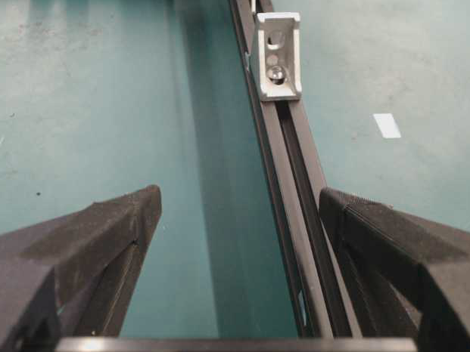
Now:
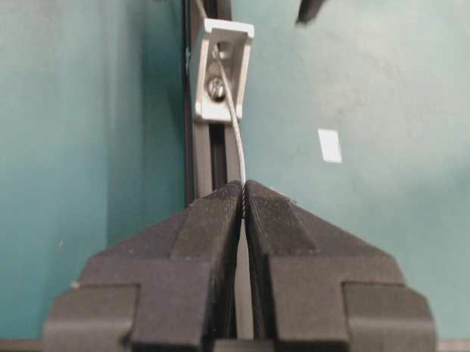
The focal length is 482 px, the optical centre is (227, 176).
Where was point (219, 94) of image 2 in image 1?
[279, 77]
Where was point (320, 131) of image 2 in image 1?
[375, 114]
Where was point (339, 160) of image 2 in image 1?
[399, 136]
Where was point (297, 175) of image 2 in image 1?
[361, 153]
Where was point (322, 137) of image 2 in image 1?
[378, 120]
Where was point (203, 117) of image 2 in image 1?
[269, 95]
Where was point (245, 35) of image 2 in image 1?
[293, 20]
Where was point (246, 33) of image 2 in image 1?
[293, 19]
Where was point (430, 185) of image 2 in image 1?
out of view
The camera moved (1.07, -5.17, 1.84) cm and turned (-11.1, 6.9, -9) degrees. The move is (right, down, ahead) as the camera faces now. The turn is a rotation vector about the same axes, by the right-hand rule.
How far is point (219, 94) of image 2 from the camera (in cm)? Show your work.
In image 1: (279, 77)
Lens distortion: small
Corrected for the turn = (279, 77) rotated by (11.1, -6.9, 9) degrees = (245, -19)
Shift in y = -19 - 94 = -113 px
Pixels from centre = -19 - 176 = -195 px
Depth = (focal length · move down - pixels from centre · move ahead) / shift = (482 · (-5.17) - (-195) · 1.84) / (-113) = (-2491.94 - (-358.8)) / (-113) = -2133.14 / (-113) = 18.9 cm
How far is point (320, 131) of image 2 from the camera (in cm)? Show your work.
In image 1: (375, 114)
Lens distortion: small
Corrected for the turn = (375, 114) rotated by (11.1, -6.9, 9) degrees = (333, 39)
Shift in y = 39 - 131 = -92 px
Pixels from centre = 39 - 176 = -137 px
Depth = (focal length · move down - pixels from centre · move ahead) / shift = (482 · (-5.17) - (-137) · 1.84) / (-92) = (-2491.94 - (-252.08)) / (-92) = -2239.86 / (-92) = 24.3 cm
